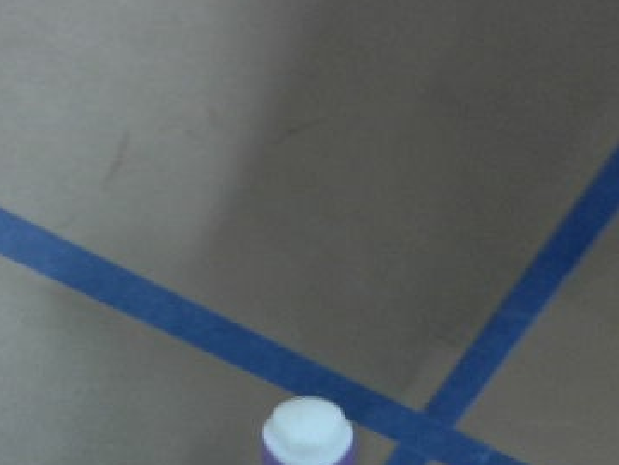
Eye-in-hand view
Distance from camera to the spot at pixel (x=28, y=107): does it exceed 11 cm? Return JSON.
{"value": true}
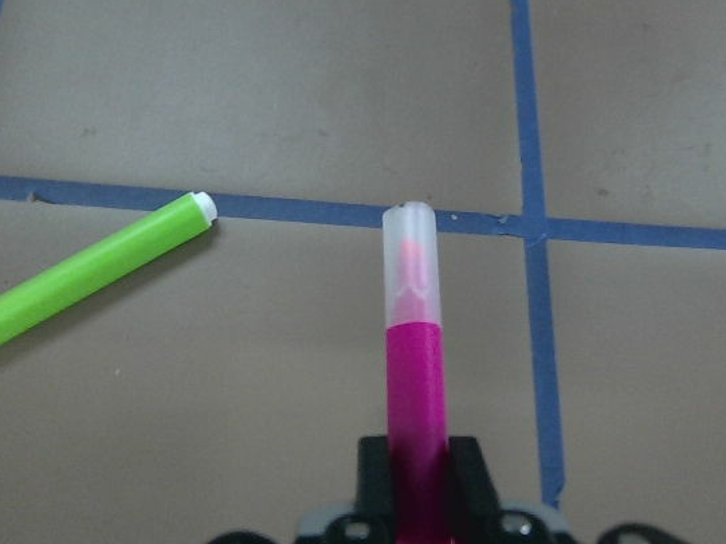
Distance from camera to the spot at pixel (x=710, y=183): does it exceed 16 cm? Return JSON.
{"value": true}
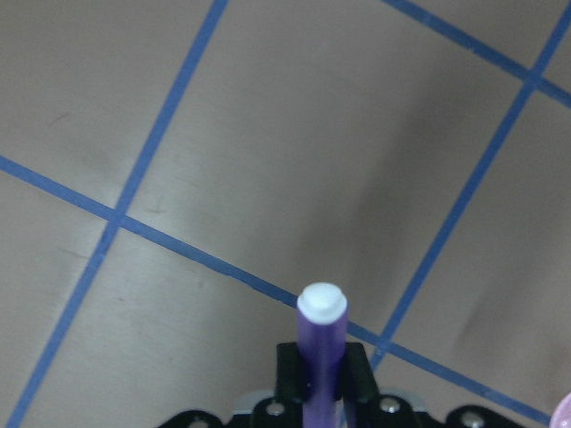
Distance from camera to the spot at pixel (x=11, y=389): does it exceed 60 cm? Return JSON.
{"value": false}
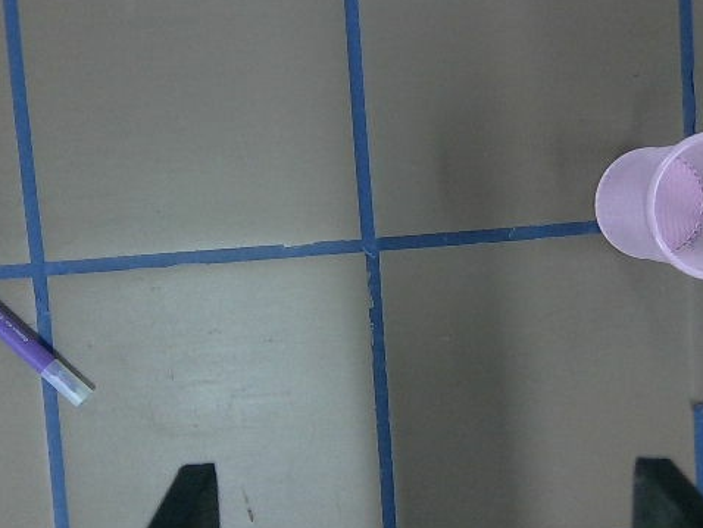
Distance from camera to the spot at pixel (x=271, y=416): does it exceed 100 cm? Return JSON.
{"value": false}
